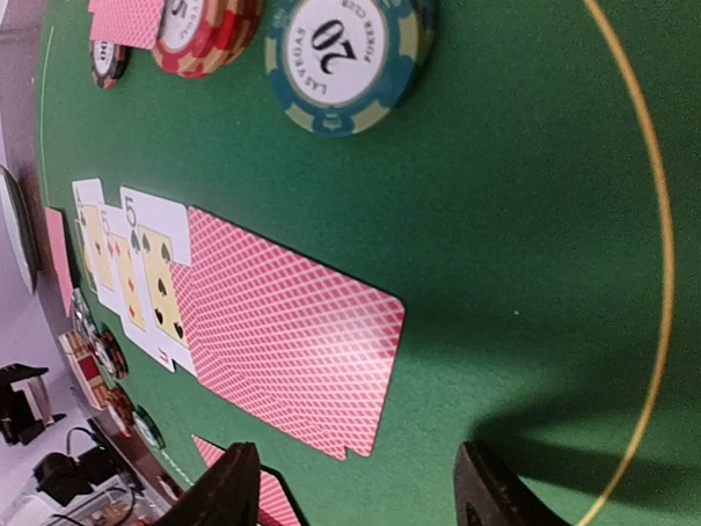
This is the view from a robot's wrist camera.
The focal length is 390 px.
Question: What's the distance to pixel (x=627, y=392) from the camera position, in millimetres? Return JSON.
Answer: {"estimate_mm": 66}

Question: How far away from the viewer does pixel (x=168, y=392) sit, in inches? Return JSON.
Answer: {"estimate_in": 8.5}

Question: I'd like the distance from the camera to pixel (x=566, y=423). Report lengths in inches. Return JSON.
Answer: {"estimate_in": 3.0}

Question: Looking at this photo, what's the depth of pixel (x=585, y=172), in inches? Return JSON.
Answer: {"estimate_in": 2.4}

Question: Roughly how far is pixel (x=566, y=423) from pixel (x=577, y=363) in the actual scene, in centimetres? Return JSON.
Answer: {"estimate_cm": 1.7}

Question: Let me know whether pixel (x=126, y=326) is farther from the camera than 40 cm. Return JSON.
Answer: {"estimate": false}

